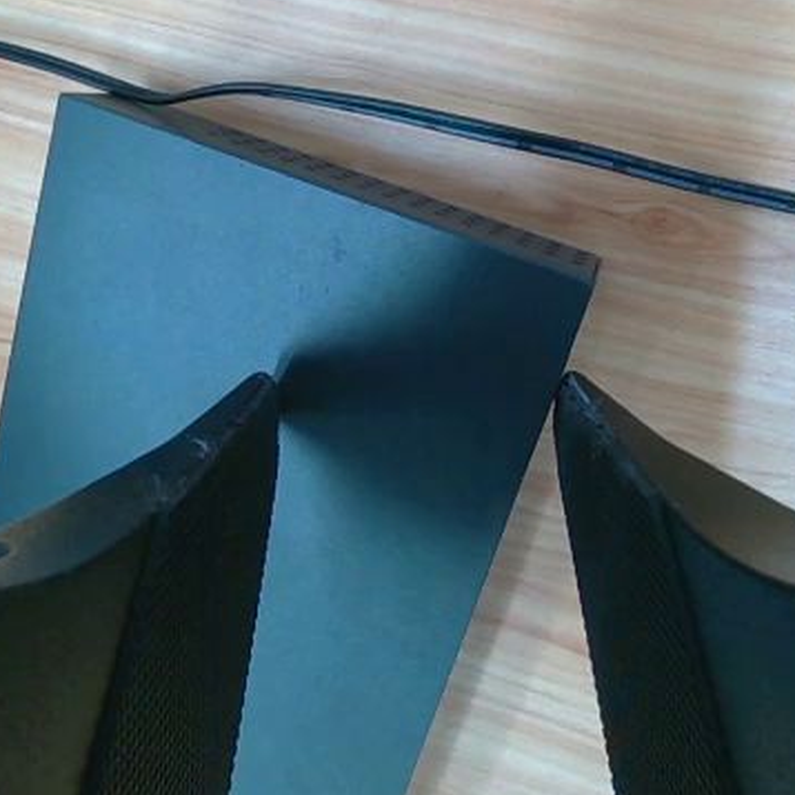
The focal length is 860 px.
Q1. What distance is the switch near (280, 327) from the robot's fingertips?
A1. 0.027 metres

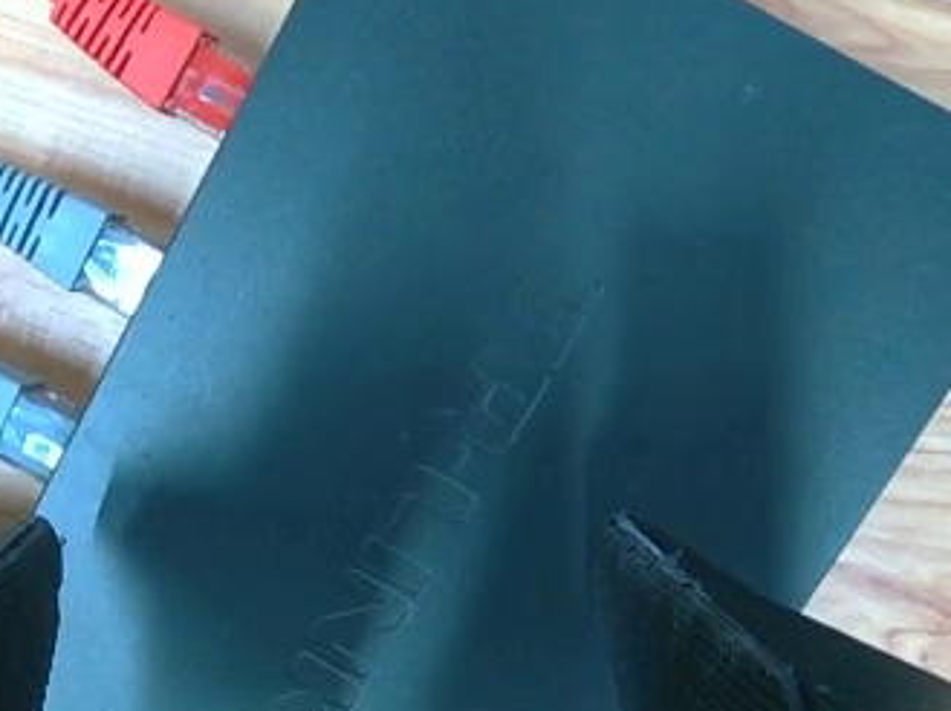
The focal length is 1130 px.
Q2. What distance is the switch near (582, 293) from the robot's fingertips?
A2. 0.048 metres

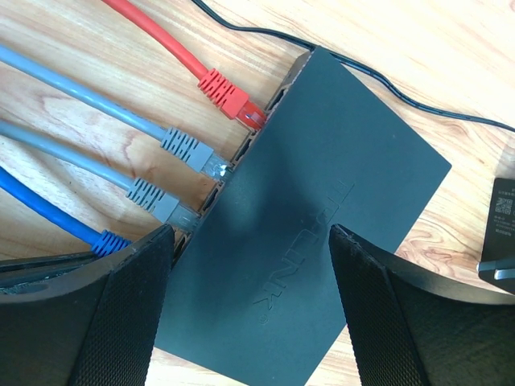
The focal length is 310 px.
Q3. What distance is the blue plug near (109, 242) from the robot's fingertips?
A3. 0.065 metres

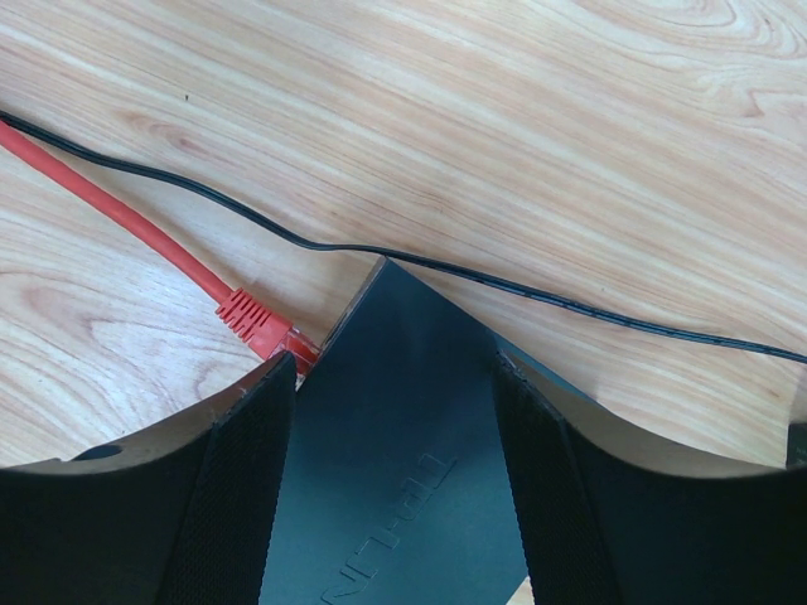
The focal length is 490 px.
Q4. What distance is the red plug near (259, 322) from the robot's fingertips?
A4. 0.044 metres

